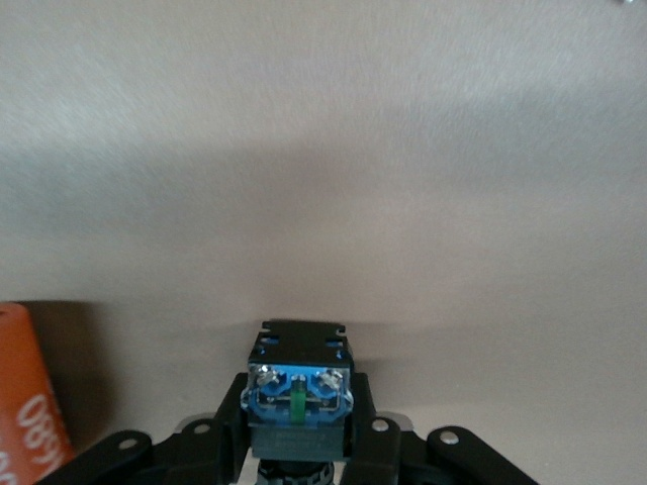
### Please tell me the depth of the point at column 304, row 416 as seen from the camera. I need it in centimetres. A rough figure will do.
13 centimeters

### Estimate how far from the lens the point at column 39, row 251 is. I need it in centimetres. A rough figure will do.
14 centimeters

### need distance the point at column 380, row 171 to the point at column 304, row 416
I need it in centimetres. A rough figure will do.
9 centimeters

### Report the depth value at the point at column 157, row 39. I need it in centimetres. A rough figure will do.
12 centimeters

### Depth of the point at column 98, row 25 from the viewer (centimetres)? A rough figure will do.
12 centimeters

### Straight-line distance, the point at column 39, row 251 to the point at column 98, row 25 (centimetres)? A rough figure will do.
8 centimeters

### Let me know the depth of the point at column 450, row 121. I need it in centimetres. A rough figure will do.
13 centimeters

